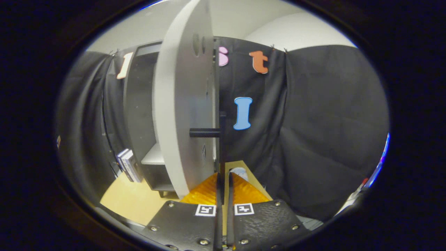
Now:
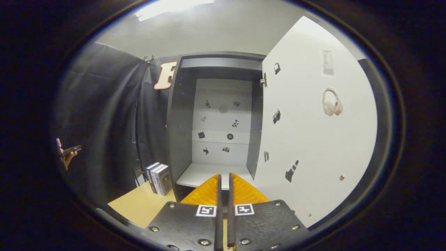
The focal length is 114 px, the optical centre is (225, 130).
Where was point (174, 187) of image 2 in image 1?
[141, 169]
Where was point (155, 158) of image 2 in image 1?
[124, 145]
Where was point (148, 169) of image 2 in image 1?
[119, 157]
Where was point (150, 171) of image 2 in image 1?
[121, 158]
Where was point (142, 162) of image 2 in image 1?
[115, 153]
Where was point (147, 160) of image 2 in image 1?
[118, 149]
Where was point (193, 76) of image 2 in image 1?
[149, 61]
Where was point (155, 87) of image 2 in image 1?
[117, 77]
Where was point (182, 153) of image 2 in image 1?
[143, 134]
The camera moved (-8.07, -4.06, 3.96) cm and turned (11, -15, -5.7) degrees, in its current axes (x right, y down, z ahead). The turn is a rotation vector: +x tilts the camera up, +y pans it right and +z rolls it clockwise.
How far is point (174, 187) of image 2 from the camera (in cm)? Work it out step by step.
Match in image 1: (141, 169)
Lens distortion: too large to triangulate
Depth ≈ 38.5 cm
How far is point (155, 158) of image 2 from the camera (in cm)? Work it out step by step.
Match in image 1: (124, 145)
Lens distortion: too large to triangulate
Depth ≈ 70.7 cm
